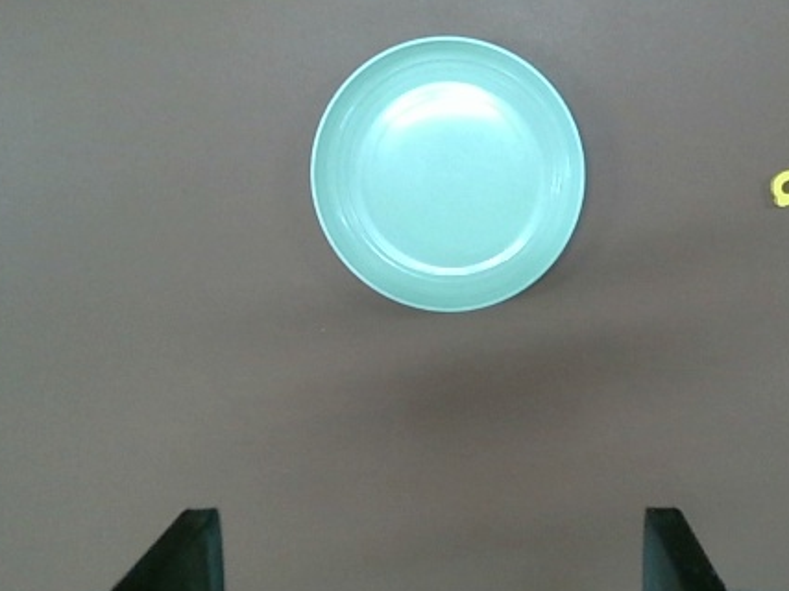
Relative to the camera, the green plate sits at a depth of 21 in.
From the image, the width of the green plate is estimated at 8 in.
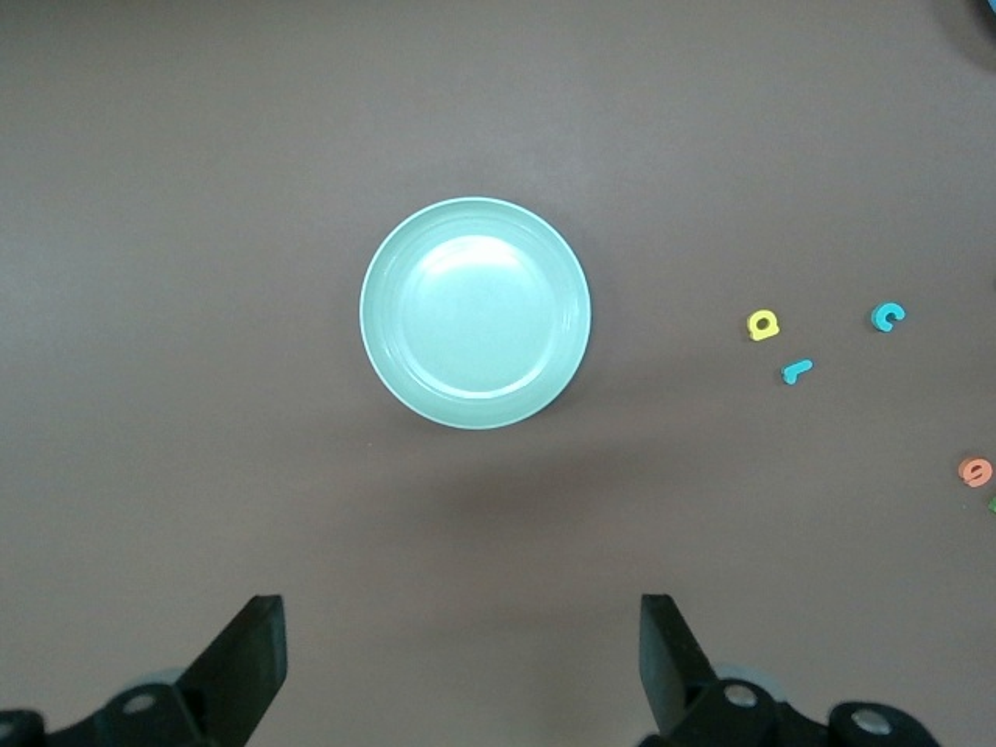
Relative to the camera, the green plate sits at a depth of 21 in.
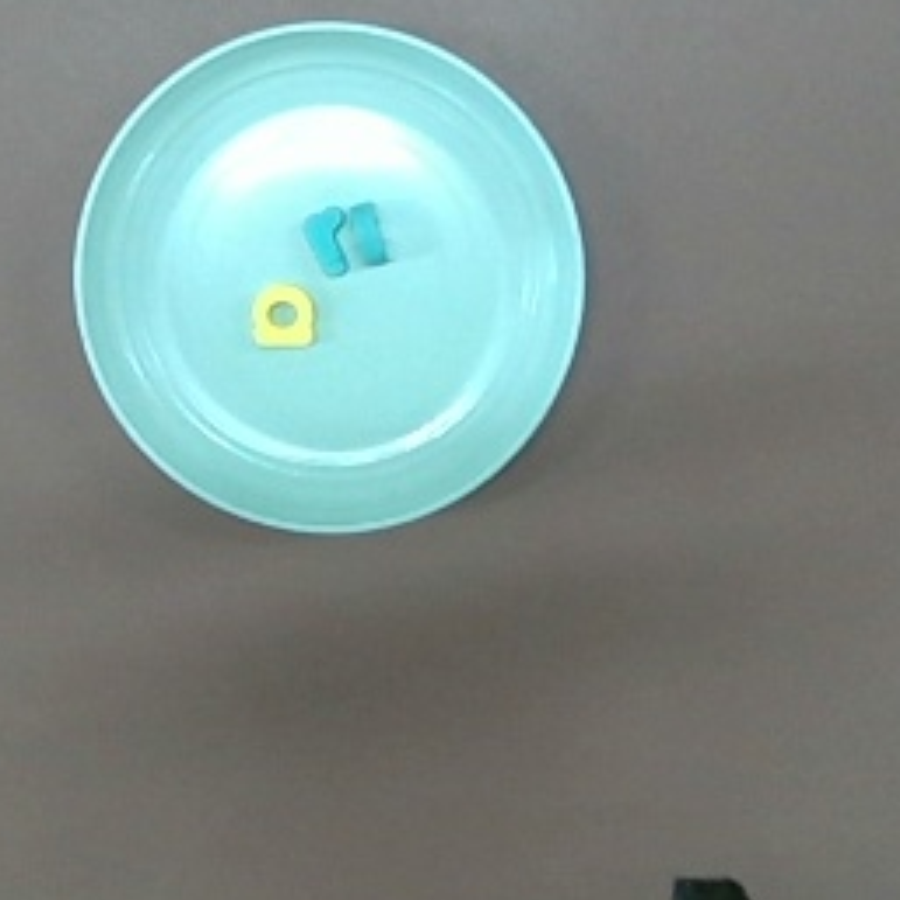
Relative to the camera, the green plate at x=344, y=169 sits at a depth of 21 in.
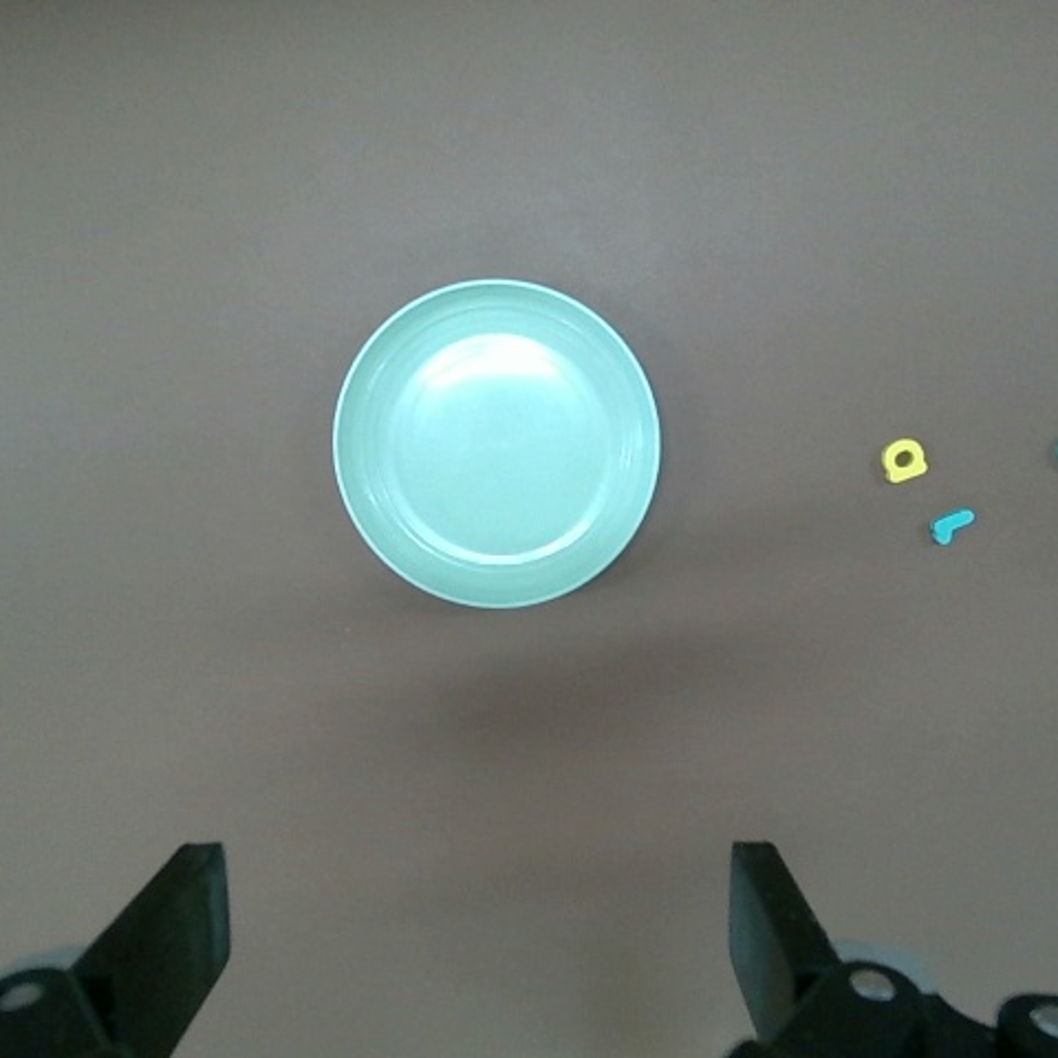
Relative to the camera, the green plate sits at a depth of 21 in.
